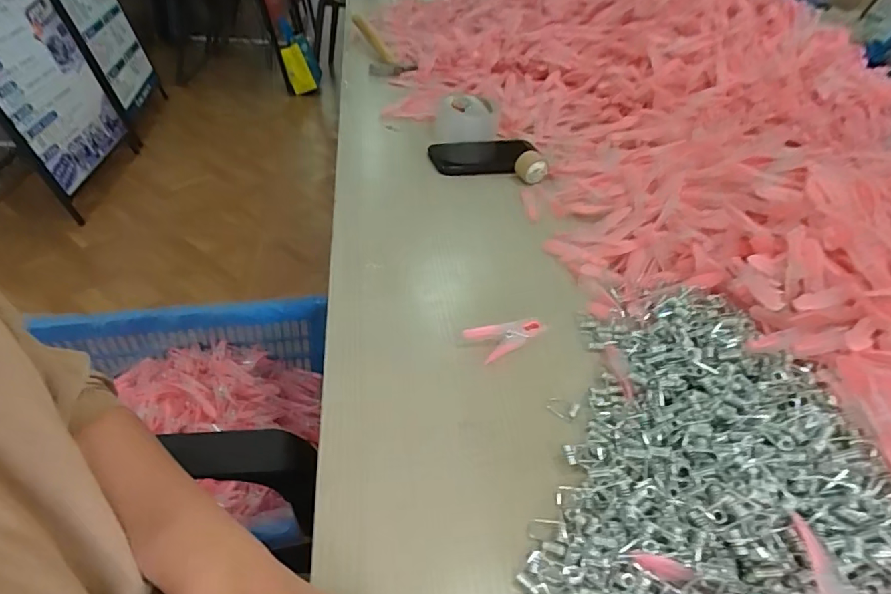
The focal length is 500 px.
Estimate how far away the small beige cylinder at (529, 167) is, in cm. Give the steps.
Edges: (519, 156), (543, 180)
Physical size ~ 4.4 cm
Apparent size = sqrt((543 - 519)**2 + (180 - 156)**2) = 34 px
Depth = focal length * physical size / apparent size = 500 * 4.4 / 34 = 64.7 cm
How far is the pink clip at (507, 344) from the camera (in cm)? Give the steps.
Edges: (465, 341), (543, 326)
Physical size ~ 7.0 cm
Apparent size = sqrt((543 - 465)**2 + (341 - 326)**2) = 79 px
Depth = focal length * physical size / apparent size = 500 * 7.0 / 79 = 44.3 cm
